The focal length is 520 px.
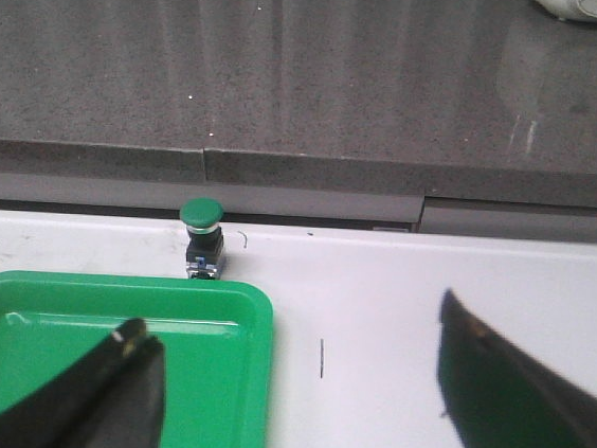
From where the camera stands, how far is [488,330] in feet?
0.338

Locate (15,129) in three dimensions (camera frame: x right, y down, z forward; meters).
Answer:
(-0.285, -0.095, 0.519)

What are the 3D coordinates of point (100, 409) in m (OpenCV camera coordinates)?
(-0.033, 0.030, 0.086)

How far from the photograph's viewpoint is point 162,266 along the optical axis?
51.3 centimetres

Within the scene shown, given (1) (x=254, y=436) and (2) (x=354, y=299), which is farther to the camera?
(2) (x=354, y=299)

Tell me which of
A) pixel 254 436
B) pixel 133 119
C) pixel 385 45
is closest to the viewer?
pixel 254 436

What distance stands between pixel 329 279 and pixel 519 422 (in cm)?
42.9

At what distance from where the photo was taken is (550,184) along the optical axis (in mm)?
512

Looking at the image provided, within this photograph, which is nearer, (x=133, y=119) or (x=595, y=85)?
(x=133, y=119)

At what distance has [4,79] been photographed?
0.600m

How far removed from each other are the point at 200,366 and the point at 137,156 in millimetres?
217

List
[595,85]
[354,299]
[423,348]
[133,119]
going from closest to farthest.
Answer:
[423,348], [354,299], [133,119], [595,85]

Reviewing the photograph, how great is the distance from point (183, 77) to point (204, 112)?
0.094m

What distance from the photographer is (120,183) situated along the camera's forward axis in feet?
1.789

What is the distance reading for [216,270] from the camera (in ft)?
1.594

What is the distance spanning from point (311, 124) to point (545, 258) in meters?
0.279

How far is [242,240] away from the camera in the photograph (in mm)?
547

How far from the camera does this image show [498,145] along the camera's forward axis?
535mm

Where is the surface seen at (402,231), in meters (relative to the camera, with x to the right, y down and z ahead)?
(0.114, 0.008, 0.572)

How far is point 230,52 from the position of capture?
693 mm

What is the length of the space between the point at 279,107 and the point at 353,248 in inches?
6.99

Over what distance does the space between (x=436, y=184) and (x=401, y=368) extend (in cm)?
18.4

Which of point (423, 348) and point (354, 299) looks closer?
point (423, 348)
